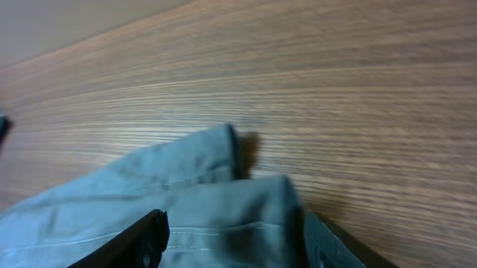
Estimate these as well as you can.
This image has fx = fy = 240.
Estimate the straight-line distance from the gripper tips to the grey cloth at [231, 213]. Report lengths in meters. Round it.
0.04 meters
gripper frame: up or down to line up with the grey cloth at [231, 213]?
down
